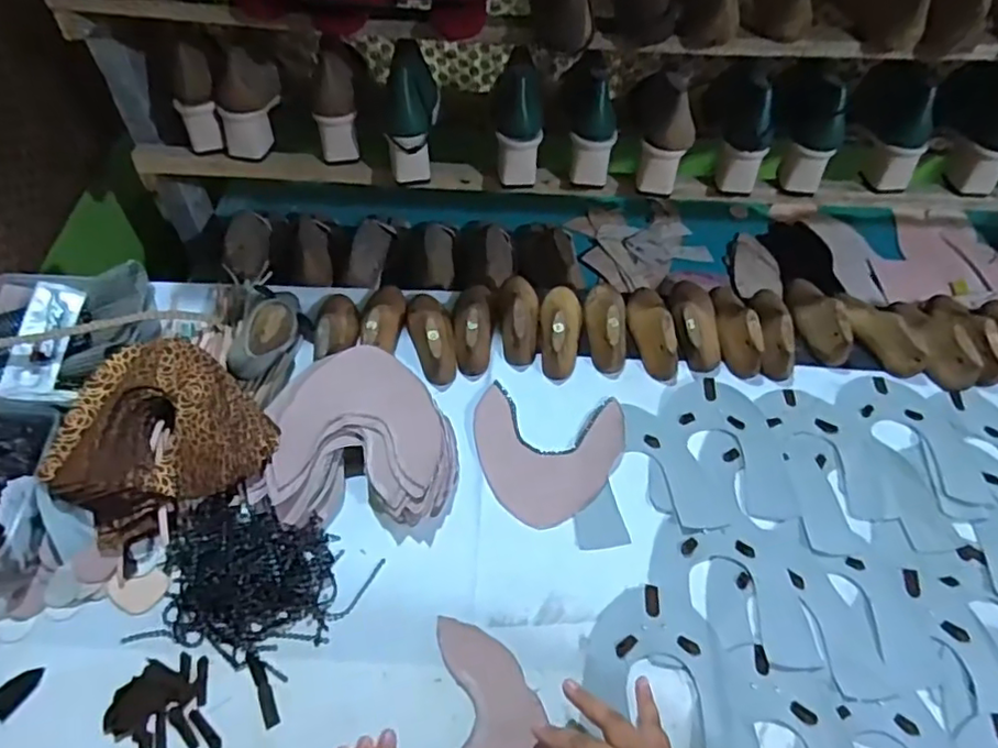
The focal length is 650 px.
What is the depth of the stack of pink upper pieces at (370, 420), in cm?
68.6
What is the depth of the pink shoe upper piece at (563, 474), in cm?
71.0
